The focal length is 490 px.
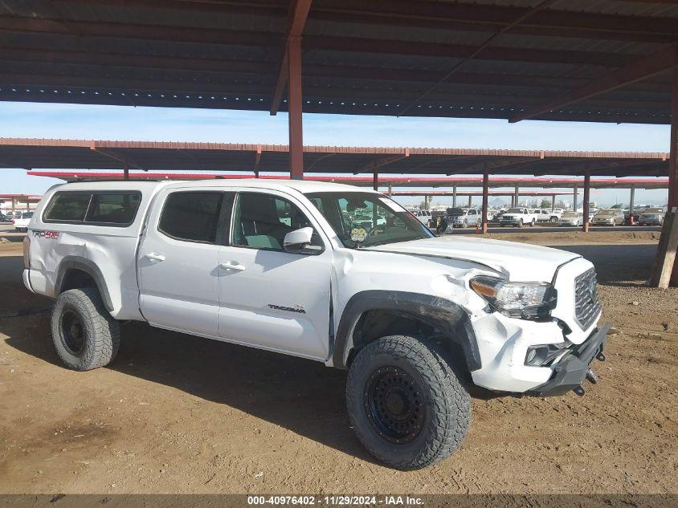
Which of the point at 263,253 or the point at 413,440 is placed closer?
the point at 413,440

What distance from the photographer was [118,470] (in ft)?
10.7

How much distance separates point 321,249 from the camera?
3651 millimetres

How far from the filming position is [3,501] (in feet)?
9.53

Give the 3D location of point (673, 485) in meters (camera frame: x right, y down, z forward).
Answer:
(2.06, 1.43, 3.00)

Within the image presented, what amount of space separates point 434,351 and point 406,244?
0.99 meters

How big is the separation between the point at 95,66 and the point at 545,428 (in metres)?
11.4

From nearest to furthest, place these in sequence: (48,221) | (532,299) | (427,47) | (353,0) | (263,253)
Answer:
(532,299) → (263,253) → (48,221) → (353,0) → (427,47)

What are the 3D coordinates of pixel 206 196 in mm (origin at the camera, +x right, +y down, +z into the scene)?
(-1208, -526, 4431)

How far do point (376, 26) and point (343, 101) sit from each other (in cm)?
437

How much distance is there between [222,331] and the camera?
4.09 metres

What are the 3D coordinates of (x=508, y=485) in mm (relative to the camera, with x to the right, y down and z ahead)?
(1058, 1445, 3032)

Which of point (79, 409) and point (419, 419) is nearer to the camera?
point (419, 419)

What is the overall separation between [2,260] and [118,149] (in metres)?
8.76

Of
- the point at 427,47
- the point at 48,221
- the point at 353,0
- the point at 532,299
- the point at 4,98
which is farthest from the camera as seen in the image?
the point at 4,98

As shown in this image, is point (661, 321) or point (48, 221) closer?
point (48, 221)

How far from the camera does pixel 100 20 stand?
889 centimetres

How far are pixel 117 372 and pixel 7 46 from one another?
8.42 metres

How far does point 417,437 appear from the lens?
10.4 ft

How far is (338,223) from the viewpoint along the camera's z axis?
12.9ft

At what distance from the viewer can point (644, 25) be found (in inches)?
346

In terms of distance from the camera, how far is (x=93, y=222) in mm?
5104

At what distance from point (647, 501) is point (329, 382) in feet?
9.01
